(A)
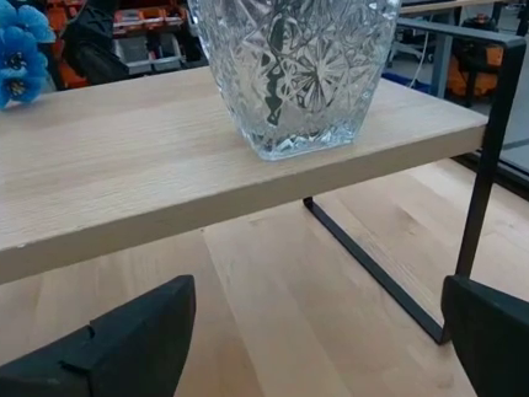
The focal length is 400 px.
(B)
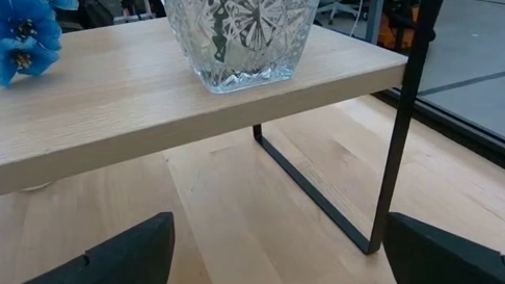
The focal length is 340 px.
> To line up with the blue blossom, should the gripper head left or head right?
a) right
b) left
b) left
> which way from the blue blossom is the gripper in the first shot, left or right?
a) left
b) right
b) right
